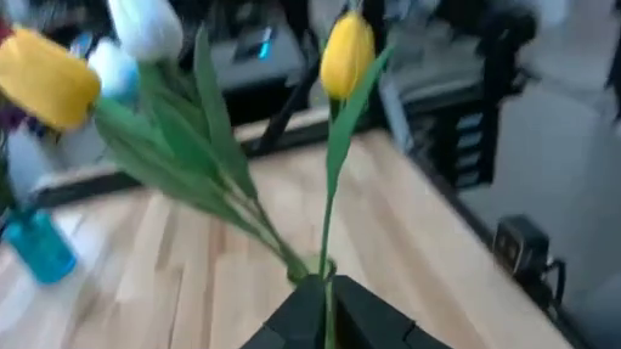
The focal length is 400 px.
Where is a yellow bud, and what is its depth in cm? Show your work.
Location: (350, 50)
Edge pixels: (326, 47), (369, 64)
Apparent span = sqrt((369 - 326)^2 + (64 - 47)^2) = 46 px
Physical span ≈ 2.8 cm
Depth = focal length * physical span / apparent span = 400 * 2.8 / 46 = 24.3 cm
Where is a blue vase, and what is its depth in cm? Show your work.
Location: (30, 232)
Edge pixels: (13, 211), (65, 275)
Apparent span = sqrt((65 - 13)^2 + (275 - 211)^2) = 82 px
Physical span ≈ 11.1 cm
Depth = focal length * physical span / apparent span = 400 * 11.1 / 82 = 54.1 cm
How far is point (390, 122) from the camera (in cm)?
69.5
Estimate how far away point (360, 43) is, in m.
0.236
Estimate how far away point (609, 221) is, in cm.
170.6
